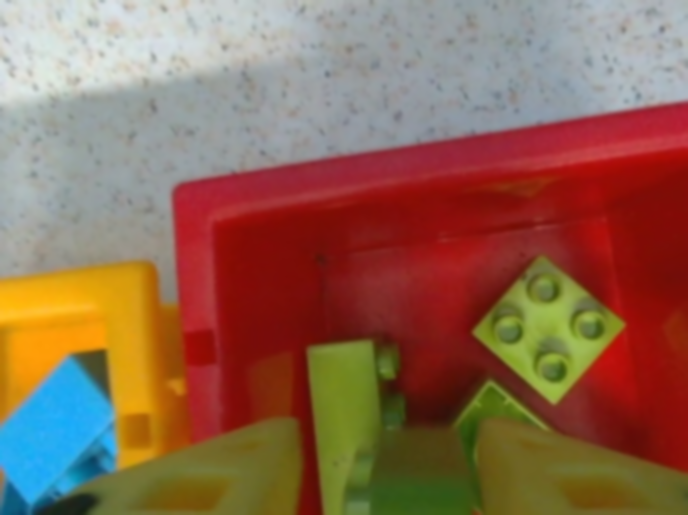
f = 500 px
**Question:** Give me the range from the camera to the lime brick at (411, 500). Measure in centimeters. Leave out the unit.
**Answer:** 8.2

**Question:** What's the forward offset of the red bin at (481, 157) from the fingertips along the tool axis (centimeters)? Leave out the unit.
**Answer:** 2.7

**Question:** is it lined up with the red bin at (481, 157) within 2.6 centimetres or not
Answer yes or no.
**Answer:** no

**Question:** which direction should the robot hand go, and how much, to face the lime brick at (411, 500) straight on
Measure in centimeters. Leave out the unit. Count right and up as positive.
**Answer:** 0.4, 0.0

